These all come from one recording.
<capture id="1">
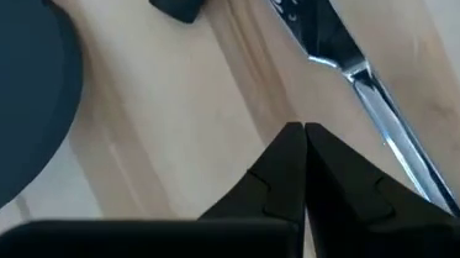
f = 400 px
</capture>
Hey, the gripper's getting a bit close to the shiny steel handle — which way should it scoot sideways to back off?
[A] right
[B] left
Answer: [B]
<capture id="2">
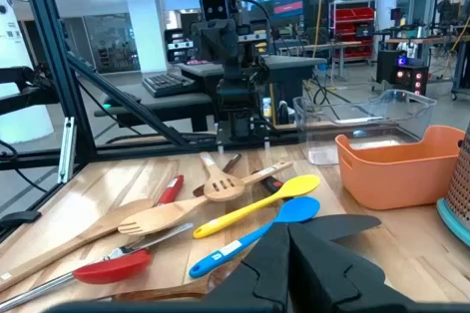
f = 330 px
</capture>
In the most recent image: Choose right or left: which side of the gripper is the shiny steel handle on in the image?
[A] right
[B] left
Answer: [B]
